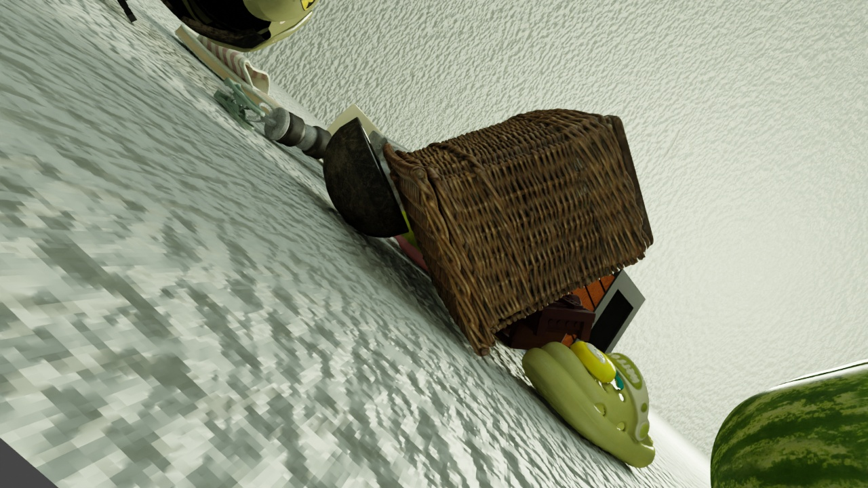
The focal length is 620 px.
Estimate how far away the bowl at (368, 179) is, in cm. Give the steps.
Endpoints: (340, 127), (396, 236)
Real span ≈ 12.0 cm
Span in pixels = √((396 - 340)² + (236 - 127)²) = 123 px
Depth = focal length × real span / span in pixels = 620 × 12.0 / 123 = 60.5 cm
